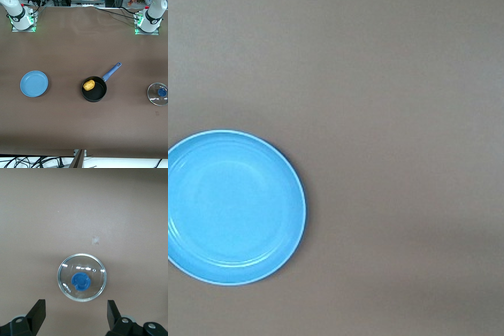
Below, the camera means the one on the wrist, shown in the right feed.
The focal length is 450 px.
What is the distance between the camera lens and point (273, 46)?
1.826 feet

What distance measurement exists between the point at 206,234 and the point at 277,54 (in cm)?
24.2

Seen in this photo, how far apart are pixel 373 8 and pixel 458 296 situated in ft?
1.26

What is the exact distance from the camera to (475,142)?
57.0 centimetres

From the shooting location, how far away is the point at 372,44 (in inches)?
21.97

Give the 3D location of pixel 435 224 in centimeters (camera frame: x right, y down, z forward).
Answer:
(13.0, 7.5, 57.8)

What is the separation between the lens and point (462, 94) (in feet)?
1.85

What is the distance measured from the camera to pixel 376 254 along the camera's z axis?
58.0 centimetres

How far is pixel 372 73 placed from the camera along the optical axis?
0.56 metres

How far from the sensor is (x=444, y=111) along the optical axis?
56.6 centimetres

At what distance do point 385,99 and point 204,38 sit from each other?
0.23m

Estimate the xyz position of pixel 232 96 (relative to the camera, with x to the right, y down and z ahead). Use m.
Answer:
(-0.127, -0.088, 0.561)

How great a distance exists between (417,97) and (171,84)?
30.3 cm

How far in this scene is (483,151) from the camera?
0.57 metres

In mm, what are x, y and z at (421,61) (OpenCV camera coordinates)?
(105, -130, 561)

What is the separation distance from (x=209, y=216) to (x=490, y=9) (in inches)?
16.96

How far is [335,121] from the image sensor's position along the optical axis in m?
0.57

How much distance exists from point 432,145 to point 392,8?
17.2 cm
